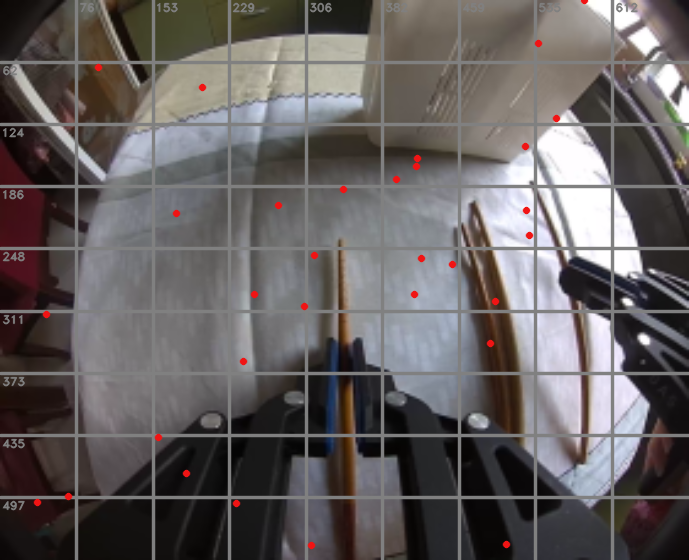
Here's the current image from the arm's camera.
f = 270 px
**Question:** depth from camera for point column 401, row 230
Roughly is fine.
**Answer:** 15 centimetres.

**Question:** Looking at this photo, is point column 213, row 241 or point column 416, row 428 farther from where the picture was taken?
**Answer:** Point column 213, row 241.

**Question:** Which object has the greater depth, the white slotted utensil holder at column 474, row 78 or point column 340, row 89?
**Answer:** Point column 340, row 89.

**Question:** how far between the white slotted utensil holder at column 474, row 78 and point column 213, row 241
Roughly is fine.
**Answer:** 18 centimetres.

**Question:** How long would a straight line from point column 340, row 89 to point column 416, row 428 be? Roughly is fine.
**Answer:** 24 centimetres.

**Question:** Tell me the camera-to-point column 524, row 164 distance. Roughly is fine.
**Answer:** 18 centimetres.

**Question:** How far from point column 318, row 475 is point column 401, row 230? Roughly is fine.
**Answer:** 15 centimetres.

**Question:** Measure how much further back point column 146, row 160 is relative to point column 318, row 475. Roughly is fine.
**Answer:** 4 centimetres.

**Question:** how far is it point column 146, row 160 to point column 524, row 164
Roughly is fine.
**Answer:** 32 centimetres.

